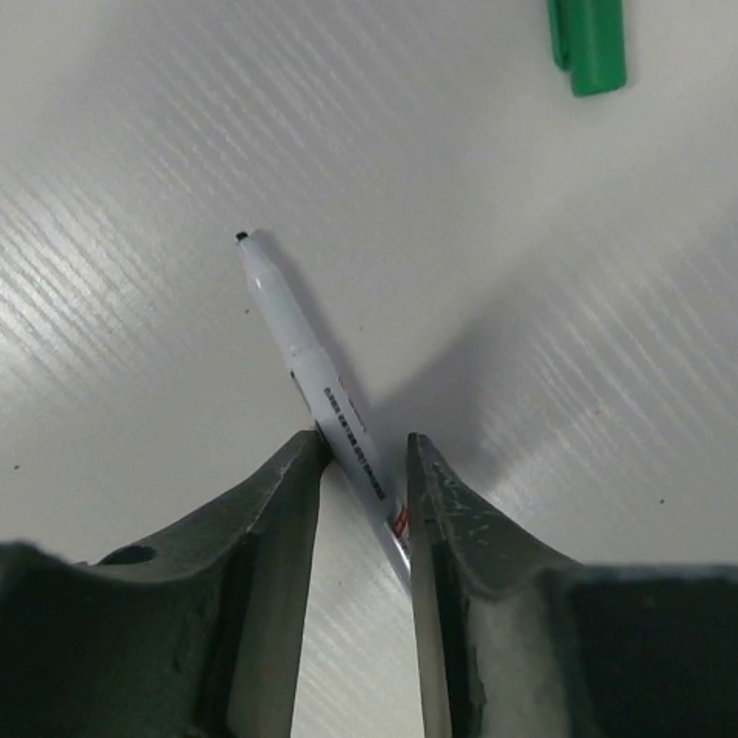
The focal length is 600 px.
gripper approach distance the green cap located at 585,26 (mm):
42
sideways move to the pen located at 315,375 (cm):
1.8 to the left
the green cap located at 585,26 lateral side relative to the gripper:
right
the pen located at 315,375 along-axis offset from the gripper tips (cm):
0.7
